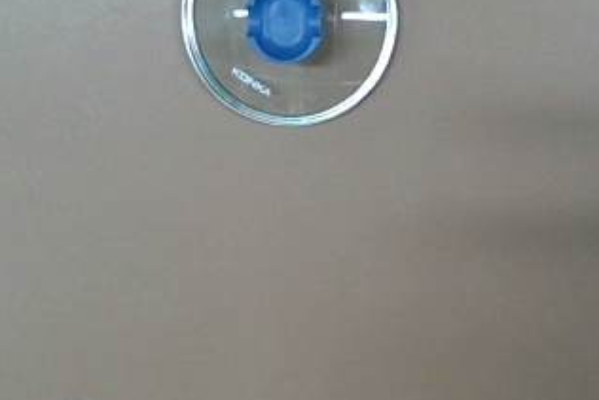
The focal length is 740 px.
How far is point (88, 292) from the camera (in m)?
0.644
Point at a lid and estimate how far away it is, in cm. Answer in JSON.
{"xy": [290, 8], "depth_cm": 53.8}
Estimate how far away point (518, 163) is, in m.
0.626
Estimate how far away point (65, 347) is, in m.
0.655
